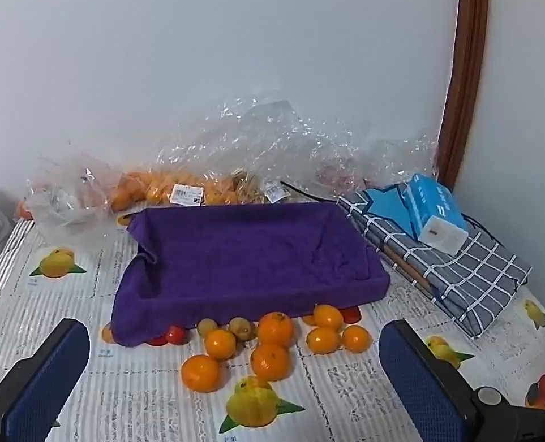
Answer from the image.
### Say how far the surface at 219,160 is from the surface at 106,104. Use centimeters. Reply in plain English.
Between the surface at 219,160 and the surface at 106,104, the distance is 24.6 centimeters.

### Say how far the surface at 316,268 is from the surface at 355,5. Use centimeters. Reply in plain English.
Between the surface at 316,268 and the surface at 355,5, the distance is 53.0 centimeters.

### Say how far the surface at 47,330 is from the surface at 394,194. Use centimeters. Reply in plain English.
Between the surface at 47,330 and the surface at 394,194, the distance is 63.0 centimeters.

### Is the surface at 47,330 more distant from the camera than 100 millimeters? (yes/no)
yes

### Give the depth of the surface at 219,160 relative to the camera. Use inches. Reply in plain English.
From the lens, the surface at 219,160 is about 25.6 inches away.

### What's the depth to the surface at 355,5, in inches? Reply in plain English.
Seen from the camera, the surface at 355,5 lies at a depth of 23.6 inches.

